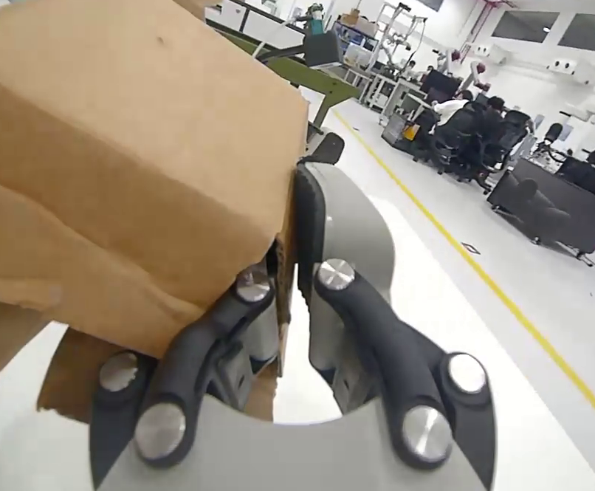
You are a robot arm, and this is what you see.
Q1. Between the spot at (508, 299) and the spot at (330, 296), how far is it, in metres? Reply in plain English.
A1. Measured in 3D, the distance from the spot at (330, 296) to the spot at (508, 299) is 2.58 m.

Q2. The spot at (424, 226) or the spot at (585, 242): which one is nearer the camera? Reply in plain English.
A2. Of the two, the spot at (424, 226) and the spot at (585, 242), the one nearest the camera is the spot at (424, 226).

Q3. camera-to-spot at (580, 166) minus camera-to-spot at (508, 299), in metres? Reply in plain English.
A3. The range offset of the spot at (580, 166) beyond the spot at (508, 299) is 0.77 m.

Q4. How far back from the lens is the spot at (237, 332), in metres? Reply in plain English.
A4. The range from the camera to the spot at (237, 332) is 0.08 m.

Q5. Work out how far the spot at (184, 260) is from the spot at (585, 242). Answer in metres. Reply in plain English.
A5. The spot at (585, 242) lies at a distance from the spot at (184, 260) of about 4.73 m.

